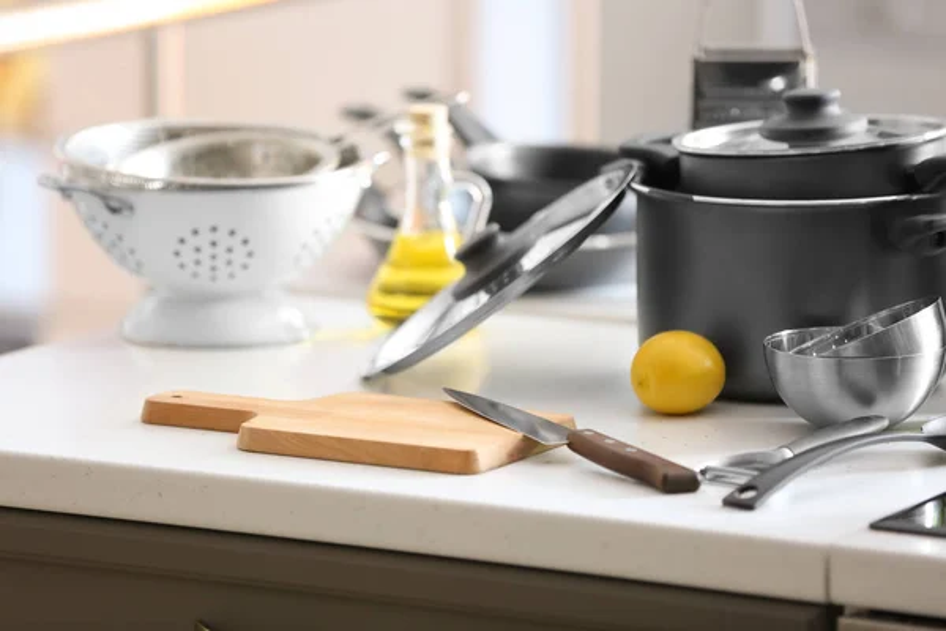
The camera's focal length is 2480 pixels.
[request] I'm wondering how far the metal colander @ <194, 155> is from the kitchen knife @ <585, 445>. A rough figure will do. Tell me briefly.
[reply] From the kitchen knife @ <585, 445> to the metal colander @ <194, 155> it is 0.5 metres.
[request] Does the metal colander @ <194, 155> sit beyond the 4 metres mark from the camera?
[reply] No.
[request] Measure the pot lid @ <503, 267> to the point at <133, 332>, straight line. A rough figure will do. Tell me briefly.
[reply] The real-world distance between the pot lid @ <503, 267> and the point at <133, 332> is approximately 0.3 metres.
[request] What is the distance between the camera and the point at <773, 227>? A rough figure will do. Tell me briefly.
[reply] The camera is separated from the point at <773, 227> by 1.7 metres.
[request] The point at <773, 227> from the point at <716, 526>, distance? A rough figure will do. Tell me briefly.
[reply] Measured point to point, the point at <773, 227> and the point at <716, 526> are 0.3 metres apart.
